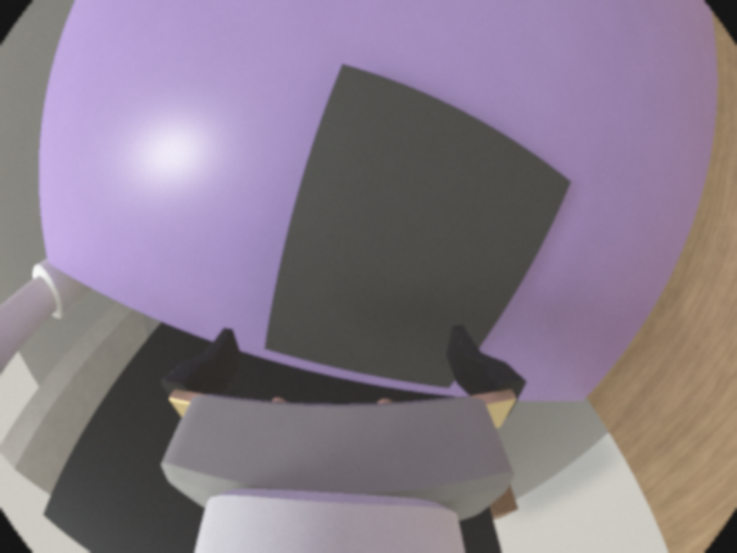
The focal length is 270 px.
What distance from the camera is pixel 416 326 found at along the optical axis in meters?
0.212

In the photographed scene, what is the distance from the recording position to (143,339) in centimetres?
110.3

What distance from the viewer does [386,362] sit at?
0.229 metres

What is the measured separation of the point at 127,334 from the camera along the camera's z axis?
943 mm

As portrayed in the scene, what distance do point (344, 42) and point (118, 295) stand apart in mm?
339

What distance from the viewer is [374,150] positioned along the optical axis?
15.1 centimetres

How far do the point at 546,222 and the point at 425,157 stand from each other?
0.359ft

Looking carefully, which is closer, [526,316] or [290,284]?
[290,284]

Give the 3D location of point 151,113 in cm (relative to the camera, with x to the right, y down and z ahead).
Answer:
(-17.9, -13.5, 14.2)

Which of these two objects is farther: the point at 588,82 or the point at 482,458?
the point at 588,82

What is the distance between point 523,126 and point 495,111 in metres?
0.027

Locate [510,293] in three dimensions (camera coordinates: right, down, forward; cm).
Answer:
(11.7, 1.4, 20.2)

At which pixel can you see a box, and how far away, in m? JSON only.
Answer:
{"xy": [405, 232], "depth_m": 0.176}

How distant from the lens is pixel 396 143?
0.489 feet

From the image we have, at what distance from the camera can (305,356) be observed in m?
0.222

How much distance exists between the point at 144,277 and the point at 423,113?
28.8 centimetres

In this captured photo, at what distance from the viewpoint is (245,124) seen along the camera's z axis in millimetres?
160

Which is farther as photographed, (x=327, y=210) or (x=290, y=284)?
(x=290, y=284)
